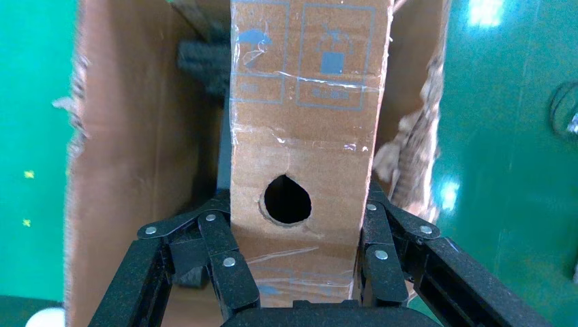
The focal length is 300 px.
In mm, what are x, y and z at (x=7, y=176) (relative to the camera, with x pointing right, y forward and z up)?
(-437, 454, -14)

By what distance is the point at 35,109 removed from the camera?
0.435m

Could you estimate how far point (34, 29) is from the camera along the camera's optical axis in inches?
16.42

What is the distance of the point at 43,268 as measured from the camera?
18.77 inches

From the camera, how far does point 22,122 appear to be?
1.439 feet

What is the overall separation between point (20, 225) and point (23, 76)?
0.232 m

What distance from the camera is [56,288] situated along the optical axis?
0.482m

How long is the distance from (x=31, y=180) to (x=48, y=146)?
6.2 centimetres

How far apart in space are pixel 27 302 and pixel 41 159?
0.243 metres

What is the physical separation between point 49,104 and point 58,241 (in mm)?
215

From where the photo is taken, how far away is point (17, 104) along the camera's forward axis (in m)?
0.434

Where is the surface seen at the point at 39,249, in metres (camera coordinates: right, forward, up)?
(-0.404, 0.472, -0.133)

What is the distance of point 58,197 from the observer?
45.8 cm

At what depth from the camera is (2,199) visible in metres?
0.461

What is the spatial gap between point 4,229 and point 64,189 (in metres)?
0.125

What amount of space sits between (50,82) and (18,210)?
0.692 feet

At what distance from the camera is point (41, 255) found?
0.474 meters

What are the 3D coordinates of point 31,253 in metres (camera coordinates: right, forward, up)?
(-0.418, 0.474, -0.140)
